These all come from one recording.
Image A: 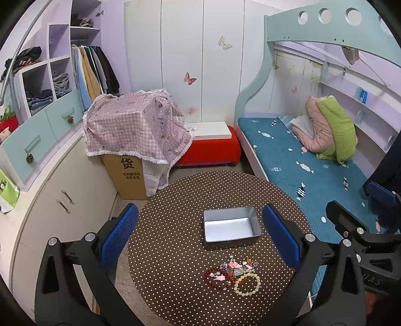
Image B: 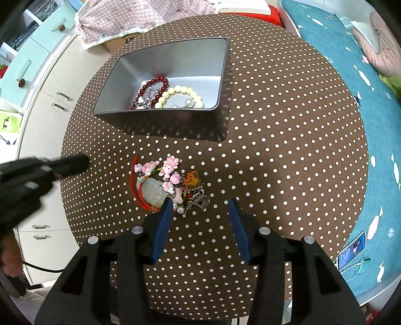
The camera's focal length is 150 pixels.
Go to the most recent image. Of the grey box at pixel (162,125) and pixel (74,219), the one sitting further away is pixel (74,219).
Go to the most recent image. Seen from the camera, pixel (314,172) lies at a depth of 5.1 inches.
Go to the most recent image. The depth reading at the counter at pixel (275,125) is 5.9 inches.
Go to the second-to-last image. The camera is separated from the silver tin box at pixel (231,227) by 15.8 inches.
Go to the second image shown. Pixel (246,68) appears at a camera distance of 6.7 inches.
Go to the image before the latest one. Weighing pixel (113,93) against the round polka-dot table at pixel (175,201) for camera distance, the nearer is the round polka-dot table at pixel (175,201).
